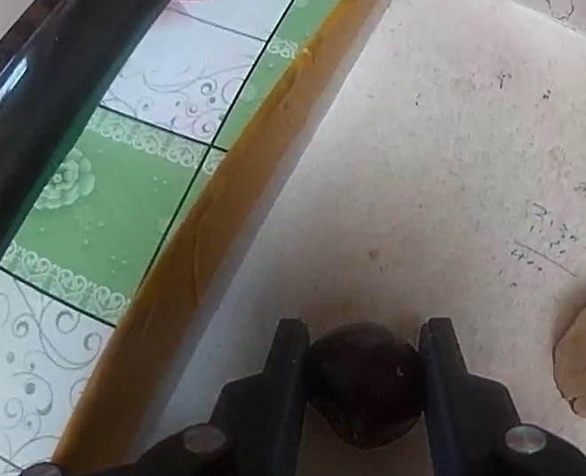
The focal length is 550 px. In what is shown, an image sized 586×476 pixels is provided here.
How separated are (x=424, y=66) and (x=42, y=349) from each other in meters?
0.147

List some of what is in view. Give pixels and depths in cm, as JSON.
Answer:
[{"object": "white board", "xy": [458, 134], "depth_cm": 16.2}, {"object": "dark brown round fruit", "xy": [364, 395], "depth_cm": 11.0}]

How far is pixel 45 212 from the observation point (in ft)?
0.478

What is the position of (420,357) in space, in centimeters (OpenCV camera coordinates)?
(2.7, 2.6, 11.4)

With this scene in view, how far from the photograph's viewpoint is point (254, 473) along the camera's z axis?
0.247ft

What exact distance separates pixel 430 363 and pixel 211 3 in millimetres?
147

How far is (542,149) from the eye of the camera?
0.162 metres

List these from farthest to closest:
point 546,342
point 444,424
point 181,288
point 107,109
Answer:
point 107,109
point 546,342
point 181,288
point 444,424

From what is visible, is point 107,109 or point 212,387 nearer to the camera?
point 212,387

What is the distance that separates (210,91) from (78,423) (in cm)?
11.3

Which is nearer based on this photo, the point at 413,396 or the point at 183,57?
the point at 413,396

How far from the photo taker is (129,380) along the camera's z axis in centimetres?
10.0

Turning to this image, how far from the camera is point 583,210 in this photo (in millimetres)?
153

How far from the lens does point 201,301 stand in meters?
0.123

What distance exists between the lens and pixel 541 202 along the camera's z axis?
154mm

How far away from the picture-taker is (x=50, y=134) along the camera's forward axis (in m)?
0.153

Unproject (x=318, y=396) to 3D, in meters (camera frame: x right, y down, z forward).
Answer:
(0.005, 0.035, 0.117)

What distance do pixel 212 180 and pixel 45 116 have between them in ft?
0.257
